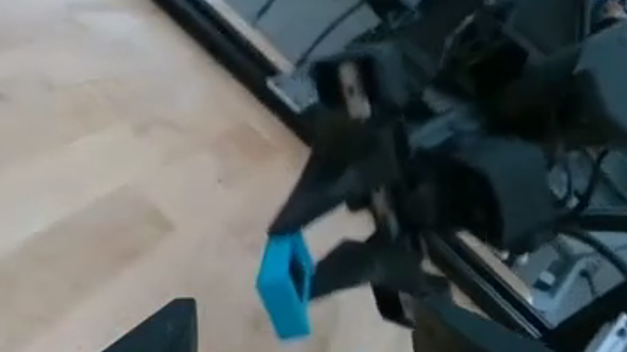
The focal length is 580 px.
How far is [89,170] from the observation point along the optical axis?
386 mm

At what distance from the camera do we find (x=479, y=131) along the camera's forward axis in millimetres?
355

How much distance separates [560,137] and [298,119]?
1.186ft

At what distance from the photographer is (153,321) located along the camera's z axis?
9.1 cm

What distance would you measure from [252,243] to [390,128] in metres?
0.181

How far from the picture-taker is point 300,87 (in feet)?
2.304

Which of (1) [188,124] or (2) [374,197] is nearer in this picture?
(2) [374,197]

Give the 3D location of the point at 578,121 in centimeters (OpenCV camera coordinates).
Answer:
(14.0, -2.9, 32.5)

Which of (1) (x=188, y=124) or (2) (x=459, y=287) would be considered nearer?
(1) (x=188, y=124)

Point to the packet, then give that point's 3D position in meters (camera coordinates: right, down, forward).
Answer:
(284, 285), at (-0.014, 0.050, 0.261)

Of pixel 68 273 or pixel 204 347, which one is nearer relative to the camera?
pixel 68 273

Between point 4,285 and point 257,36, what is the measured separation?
58.6cm

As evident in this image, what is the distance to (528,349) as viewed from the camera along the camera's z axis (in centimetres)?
8.2

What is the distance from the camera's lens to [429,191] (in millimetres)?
335

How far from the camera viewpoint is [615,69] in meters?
0.326

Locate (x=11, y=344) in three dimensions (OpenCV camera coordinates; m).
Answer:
(-0.147, 0.082, 0.259)

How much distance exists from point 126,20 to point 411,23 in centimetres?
29.2

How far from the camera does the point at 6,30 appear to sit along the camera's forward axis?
0.434 metres
